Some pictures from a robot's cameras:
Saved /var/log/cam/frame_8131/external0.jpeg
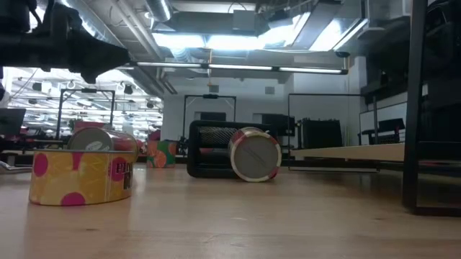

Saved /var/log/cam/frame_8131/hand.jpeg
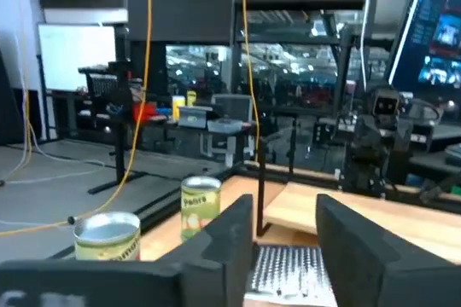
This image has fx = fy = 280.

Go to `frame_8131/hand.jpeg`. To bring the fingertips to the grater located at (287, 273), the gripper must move 2.3 centimeters right, 17.7 centimeters down and 15.3 centimeters forward.
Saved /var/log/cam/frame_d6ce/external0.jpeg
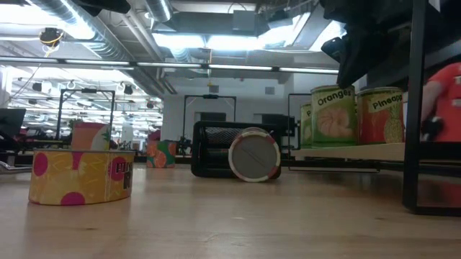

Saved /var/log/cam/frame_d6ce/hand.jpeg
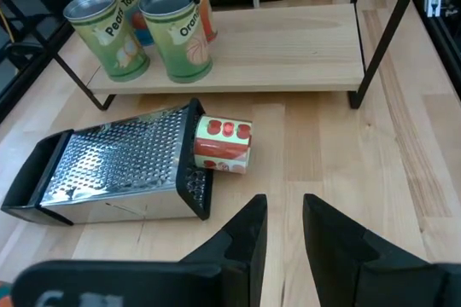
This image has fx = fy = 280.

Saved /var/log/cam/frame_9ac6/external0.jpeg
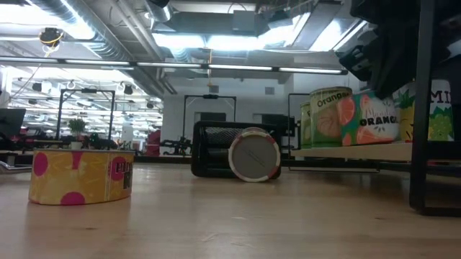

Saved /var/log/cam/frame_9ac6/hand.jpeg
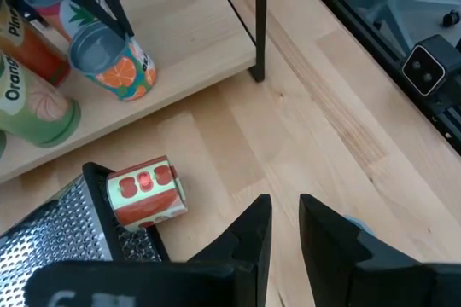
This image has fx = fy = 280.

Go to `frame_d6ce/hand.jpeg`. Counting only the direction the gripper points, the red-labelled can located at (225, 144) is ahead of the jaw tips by 18.7 centimeters.
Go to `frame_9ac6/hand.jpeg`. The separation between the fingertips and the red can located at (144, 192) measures 18.2 centimeters.
